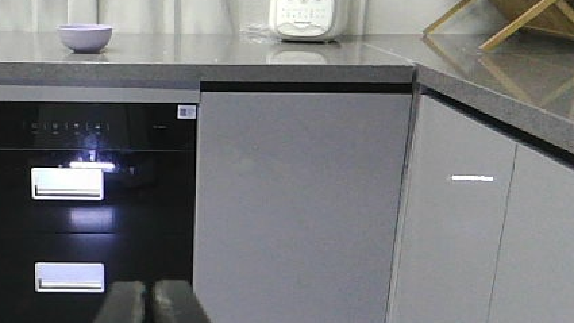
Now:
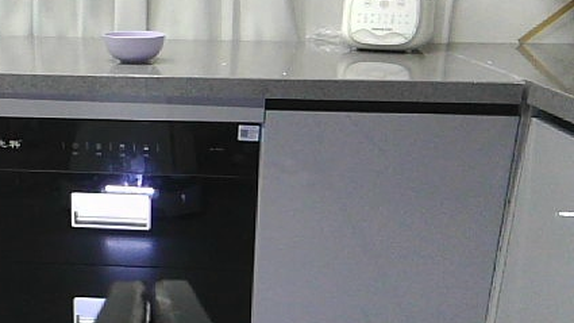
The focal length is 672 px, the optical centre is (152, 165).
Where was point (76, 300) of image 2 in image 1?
[37, 265]
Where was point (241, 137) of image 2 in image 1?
[180, 115]
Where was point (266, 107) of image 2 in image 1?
[201, 89]
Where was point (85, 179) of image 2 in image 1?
[44, 155]
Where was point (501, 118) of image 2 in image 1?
[397, 95]
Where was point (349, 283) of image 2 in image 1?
[276, 241]
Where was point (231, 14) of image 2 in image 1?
[173, 10]
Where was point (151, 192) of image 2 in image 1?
[104, 166]
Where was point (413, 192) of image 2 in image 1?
[328, 160]
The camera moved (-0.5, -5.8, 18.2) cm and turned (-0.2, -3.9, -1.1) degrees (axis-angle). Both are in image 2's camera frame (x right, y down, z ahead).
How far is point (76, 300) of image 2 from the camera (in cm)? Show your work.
Match in image 1: (37, 265)
Lens distortion: small
Corrected for the turn = (37, 265) rotated by (0.2, 3.9, 1.1) degrees = (82, 260)
Parallax in y = 260 - 300 = -40 px
Pixels from centre = 260 - 165 = 95 px
Depth = (focal length · move down - pixels from centre · move ahead) / parallax = (672 · (-5.8) - 95 · 18.2) / (-40) = (-3897.6 - 1729) / (-40) = -5626.6 / (-40) = 140.7 cm
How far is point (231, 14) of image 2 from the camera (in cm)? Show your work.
Match in image 1: (173, 10)
Lens distortion: small
Corrected for the turn = (173, 10) rotated by (0.2, 3.9, 1.1) degrees = (222, 8)
Parallax in x = 222 - 231 = -9 px, too small to triangulate
Depth by eye ≈ 185.5 cm
